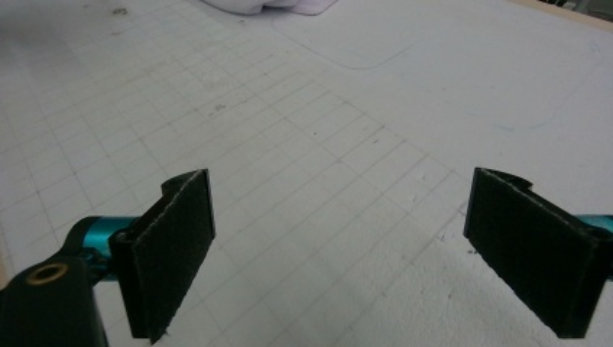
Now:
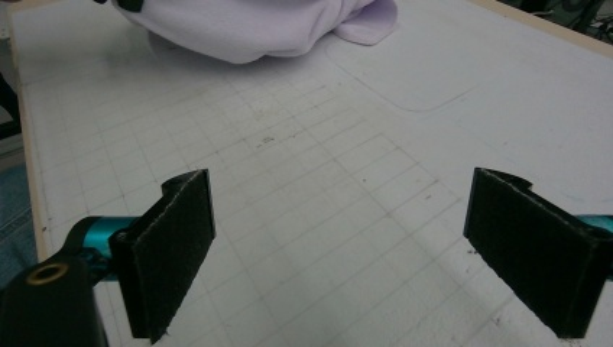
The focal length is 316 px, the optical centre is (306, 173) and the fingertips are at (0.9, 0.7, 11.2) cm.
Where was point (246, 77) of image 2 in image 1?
[194, 54]
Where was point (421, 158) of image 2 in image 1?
[367, 108]
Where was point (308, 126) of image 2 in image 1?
[259, 91]
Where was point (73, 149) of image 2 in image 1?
[17, 137]
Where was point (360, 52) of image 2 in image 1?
[305, 22]
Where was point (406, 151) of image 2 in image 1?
[353, 103]
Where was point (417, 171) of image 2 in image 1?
[364, 120]
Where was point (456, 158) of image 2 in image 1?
[400, 105]
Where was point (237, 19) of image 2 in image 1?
out of view
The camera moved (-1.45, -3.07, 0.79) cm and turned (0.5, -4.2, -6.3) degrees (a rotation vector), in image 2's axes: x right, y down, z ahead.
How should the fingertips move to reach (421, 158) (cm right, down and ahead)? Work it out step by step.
Match in image 1: (367, 108)
Lens distortion: small
Corrected for the turn = (367, 108) rotated by (-0.5, 4.2, 6.3) degrees = (398, 118)
Parallax in y = 118 - 158 = -40 px
Pixels from centre = 118 - 173 = -55 px
Depth = (focal length * move down - pixels from centre * move ahead) / parallax = (316 * (-3.07) - (-55) * 0.79) / (-40) = (-970.12 - (-43.45)) / (-40) = -926.67 / (-40) = 23.2 cm
Right of the camera = (x - centre x) * depth / focal length = (421 - 306) * 23.2 / 316 = 8.4 cm
Down from the camera = (y - centre y) * depth / focal length = (158 - 173) * 23.2 / 316 = -1.1 cm
From the fingertips = (right, down, depth) - fingertips = (8.4, -1.1, 23.2) - (0.9, 0.7, 11.2) = (7.5, -1.8, 12.0) cm
Is that point where the fingertips would close? no
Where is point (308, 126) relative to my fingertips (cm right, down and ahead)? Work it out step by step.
Match in image 1: (259, 91)
Lens distortion: small
Corrected for the turn = (259, 91) rotated by (-0.5, 4.2, 6.3) degrees = (292, 91)
Parallax in y = 91 - 126 = -35 px
Pixels from centre = 91 - 173 = -82 px
Depth = (focal length * move down - pixels from centre * move ahead) / parallax = (316 * (-3.07) - (-82) * 0.79) / (-35) = (-970.12 - (-64.78)) / (-35) = -905.34 / (-35) = 25.9 cm
Right of the camera = (x - centre x) * depth / focal length = (308 - 306) * 25.9 / 316 = 0.2 cm
Down from the camera = (y - centre y) * depth / focal length = (126 - 173) * 25.9 / 316 = -3.9 cm
From the fingertips = (right, down, depth) - fingertips = (0.2, -3.9, 25.9) - (0.9, 0.7, 11.2) = (-0.7, -4.6, 14.7) cm
Is that point where the fingertips would close? no
